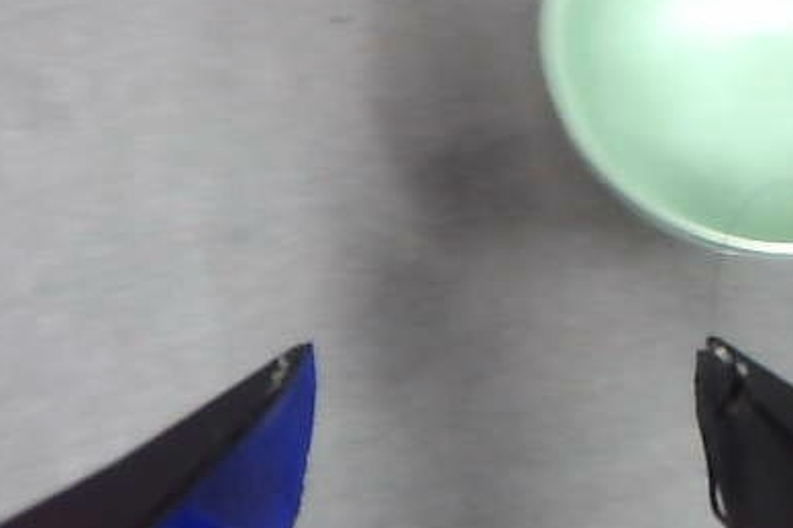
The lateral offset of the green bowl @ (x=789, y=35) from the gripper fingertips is 0.11 m to the right.
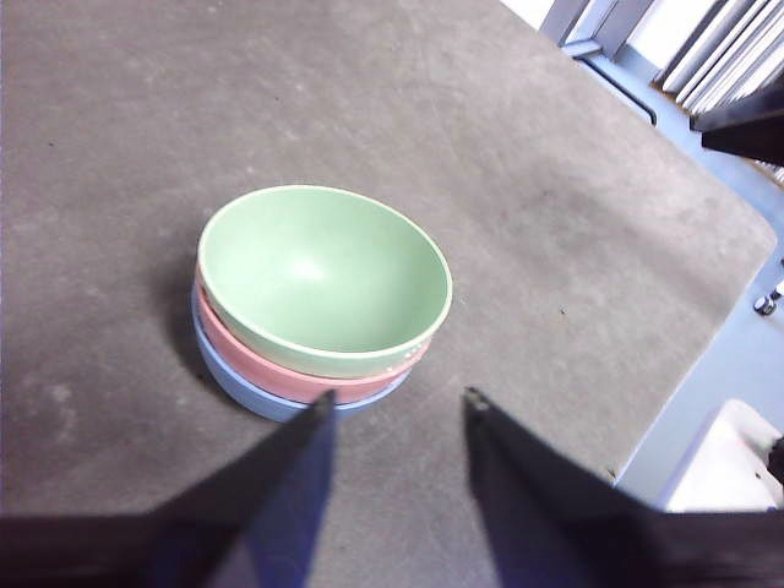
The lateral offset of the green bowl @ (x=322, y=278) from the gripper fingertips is 0.06 m to the left.
